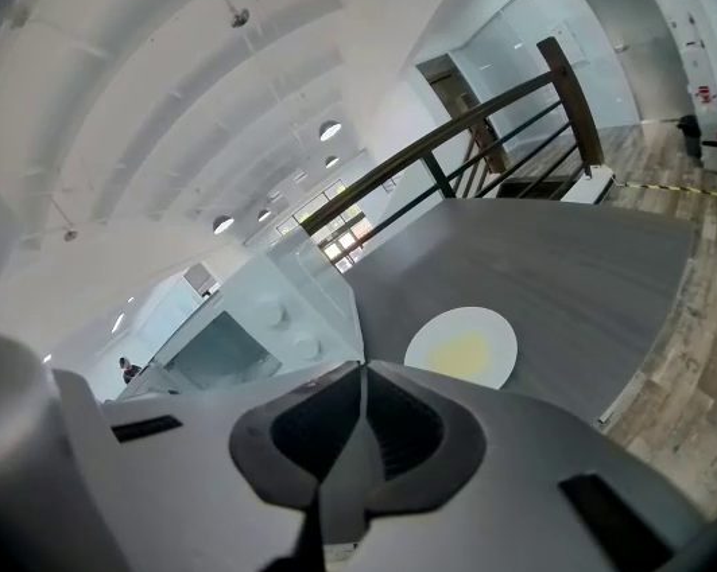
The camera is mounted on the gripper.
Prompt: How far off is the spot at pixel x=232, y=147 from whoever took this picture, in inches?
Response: 142.0in

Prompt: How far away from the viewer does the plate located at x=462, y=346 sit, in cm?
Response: 27.1cm

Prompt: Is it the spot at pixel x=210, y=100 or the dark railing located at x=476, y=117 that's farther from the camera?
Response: The spot at pixel x=210, y=100

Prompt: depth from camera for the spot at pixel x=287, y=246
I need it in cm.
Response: 34.9cm

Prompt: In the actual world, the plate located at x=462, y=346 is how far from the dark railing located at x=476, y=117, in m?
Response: 1.211m

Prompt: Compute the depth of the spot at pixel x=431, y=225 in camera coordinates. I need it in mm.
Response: 695mm

